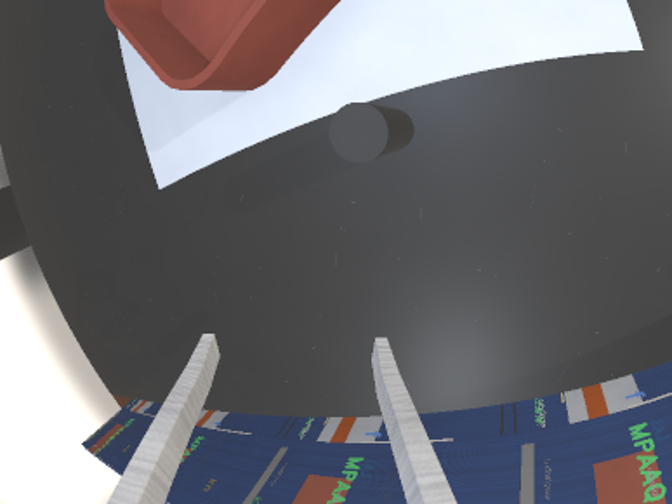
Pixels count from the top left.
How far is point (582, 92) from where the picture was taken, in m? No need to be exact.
around 0.16 metres
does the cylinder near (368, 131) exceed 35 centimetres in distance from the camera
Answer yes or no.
no
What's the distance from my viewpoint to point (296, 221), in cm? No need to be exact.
around 27 centimetres
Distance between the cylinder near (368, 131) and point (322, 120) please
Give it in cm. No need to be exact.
around 10 centimetres
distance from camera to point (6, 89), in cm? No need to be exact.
around 44 centimetres
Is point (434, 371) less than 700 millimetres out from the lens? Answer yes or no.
yes
